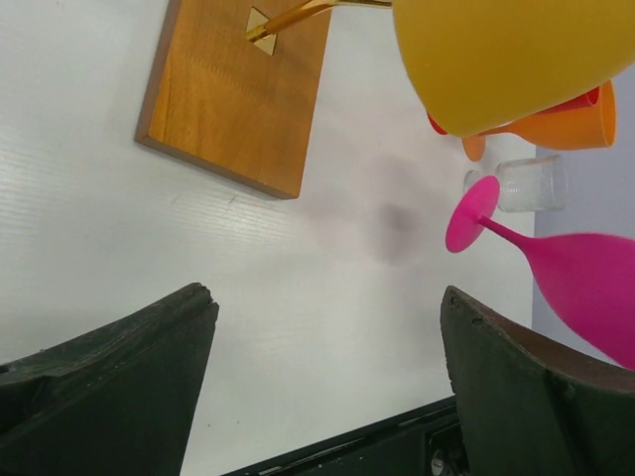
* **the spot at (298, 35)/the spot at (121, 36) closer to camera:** The spot at (121, 36).
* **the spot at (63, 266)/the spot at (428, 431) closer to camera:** The spot at (63, 266).
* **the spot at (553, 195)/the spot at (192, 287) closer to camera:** The spot at (192, 287).
